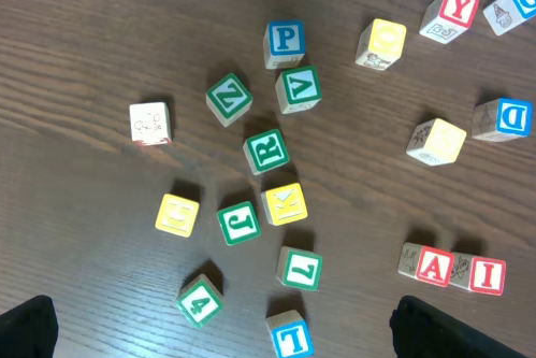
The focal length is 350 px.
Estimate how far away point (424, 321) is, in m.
0.079
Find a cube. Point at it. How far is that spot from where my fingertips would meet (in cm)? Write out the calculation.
Where the fingertips would meet: pixel (217, 317), depth ≈ 9.5 cm
Cube: pixel (287, 326), depth ≈ 28.9 cm
Forward = object depth - fingertip depth = 28.9 - 9.5 = 19.4 cm
Right of the fingertips ≈ 5.6 cm
Down from the fingertips ≈ 7.6 cm
Total distance = √(forward² + right² + down²) = √(19.4² + 5.6² + 7.6²) = 21.6 cm
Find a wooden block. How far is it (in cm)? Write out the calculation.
Pixel: (199, 301)
Opposite edges: (183, 315), (216, 288)
Span in pixels = √((216 - 183)² + (315 - 288)²) = 43 px
Real span ≈ 3.4 cm
Distance = focal length · real span / span in pixels = 350 · 3.4 / 43 = 27.7 cm
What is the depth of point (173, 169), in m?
0.321
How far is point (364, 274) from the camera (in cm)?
32.2
